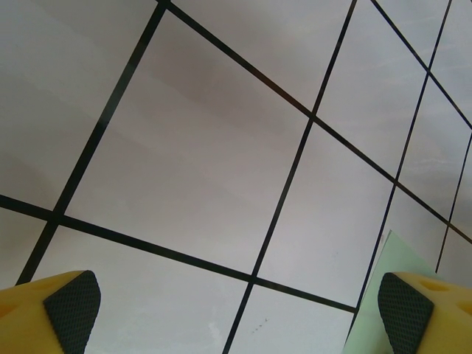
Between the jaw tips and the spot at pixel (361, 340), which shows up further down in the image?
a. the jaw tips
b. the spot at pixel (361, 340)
b
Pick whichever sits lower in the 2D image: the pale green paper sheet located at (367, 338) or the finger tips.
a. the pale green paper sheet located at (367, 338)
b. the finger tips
a
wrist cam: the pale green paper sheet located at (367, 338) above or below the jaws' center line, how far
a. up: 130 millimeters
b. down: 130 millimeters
b
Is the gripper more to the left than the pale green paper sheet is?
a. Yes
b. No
a
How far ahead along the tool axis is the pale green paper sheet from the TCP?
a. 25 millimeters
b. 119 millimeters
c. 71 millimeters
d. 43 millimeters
c
